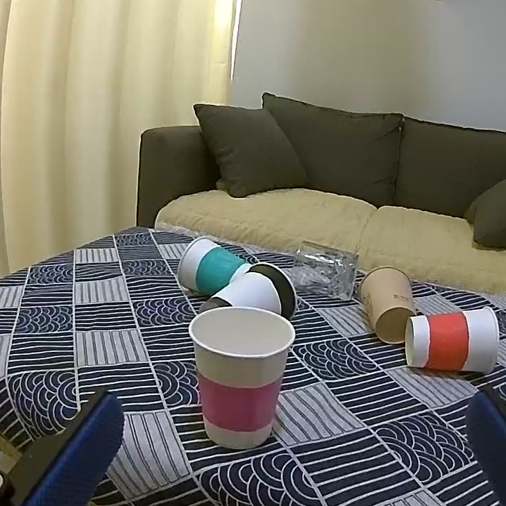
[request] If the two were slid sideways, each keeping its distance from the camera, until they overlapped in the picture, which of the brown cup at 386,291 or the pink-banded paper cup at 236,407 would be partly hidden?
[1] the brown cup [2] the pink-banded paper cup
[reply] 1
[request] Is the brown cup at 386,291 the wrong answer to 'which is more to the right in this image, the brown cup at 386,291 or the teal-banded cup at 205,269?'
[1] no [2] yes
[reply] 1
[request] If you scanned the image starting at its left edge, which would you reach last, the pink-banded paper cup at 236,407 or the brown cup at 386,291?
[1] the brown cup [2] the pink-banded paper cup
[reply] 1
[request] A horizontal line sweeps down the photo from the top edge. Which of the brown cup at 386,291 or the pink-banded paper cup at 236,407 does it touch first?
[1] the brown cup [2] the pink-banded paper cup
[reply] 1
